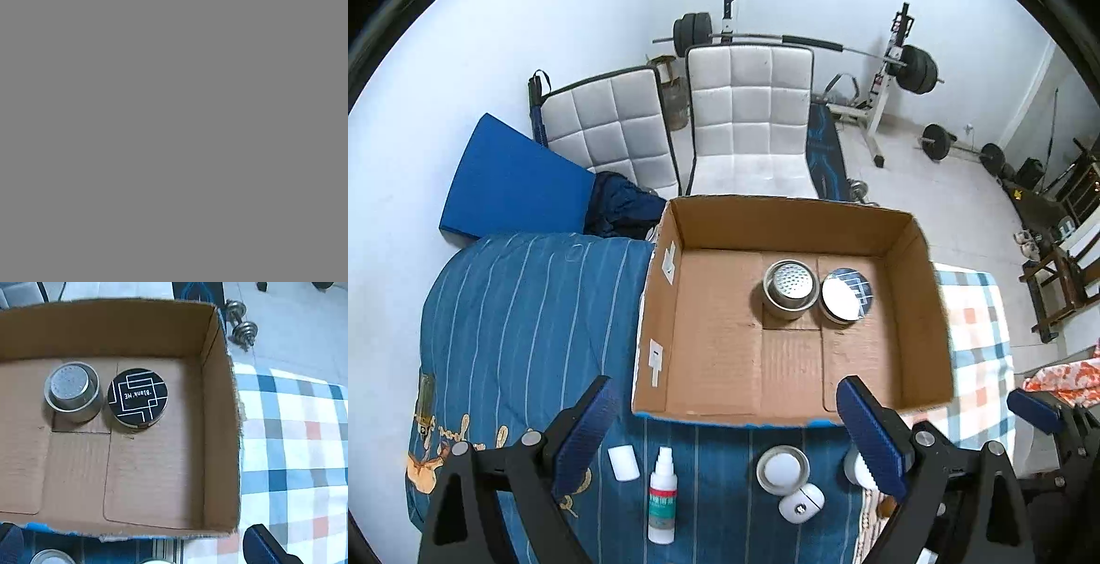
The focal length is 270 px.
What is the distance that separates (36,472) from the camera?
0.30m

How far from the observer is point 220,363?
0.28 metres

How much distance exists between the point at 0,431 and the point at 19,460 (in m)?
0.06

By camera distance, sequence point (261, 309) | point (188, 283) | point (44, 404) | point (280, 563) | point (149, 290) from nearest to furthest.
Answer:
point (280, 563) → point (44, 404) → point (149, 290) → point (188, 283) → point (261, 309)

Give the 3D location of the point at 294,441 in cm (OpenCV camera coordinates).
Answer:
(17.4, 2.3, 35.4)

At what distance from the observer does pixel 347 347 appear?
1474mm

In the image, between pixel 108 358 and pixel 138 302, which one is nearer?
pixel 138 302

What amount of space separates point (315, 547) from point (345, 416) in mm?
218

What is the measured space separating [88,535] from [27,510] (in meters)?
0.15

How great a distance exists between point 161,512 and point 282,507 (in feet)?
0.53

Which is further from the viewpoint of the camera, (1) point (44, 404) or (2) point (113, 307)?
(1) point (44, 404)

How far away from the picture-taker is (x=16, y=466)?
0.29 m

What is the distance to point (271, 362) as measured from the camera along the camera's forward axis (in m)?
1.29

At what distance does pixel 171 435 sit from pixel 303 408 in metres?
0.21

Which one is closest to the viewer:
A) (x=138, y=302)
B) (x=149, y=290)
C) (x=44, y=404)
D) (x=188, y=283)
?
(x=138, y=302)

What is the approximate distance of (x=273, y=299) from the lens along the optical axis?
4.954ft

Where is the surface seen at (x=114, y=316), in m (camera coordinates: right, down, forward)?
(-0.068, -0.130, 0.297)

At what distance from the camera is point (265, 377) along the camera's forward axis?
386mm

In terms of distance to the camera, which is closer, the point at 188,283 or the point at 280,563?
the point at 280,563

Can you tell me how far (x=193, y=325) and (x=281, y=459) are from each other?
21.0 cm

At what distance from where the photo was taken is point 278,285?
1589 millimetres

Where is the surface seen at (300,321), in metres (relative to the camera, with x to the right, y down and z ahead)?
(0.822, -0.653, 1.471)

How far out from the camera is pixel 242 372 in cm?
38.4
